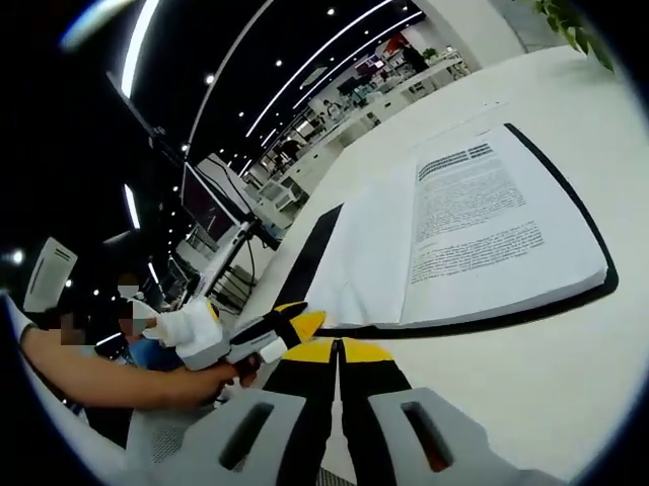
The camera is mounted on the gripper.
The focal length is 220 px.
- I need the actual distance from point <485, 280> to point <204, 282>, not the on-screen one.
- 25 inches
- Report the depth value at point <201, 246>.
- 197 inches
- point <397, 184> further from lens than point <295, 263>
- no
- Where along the depth axis is point <485, 280>, counting from the camera?
- 5 inches
- depth check: point <263, 130> vs point <337, 139>, which is farther
- point <263, 130>
- Given 50 inches, is point <204, 282> nearer the camera than that?
- yes
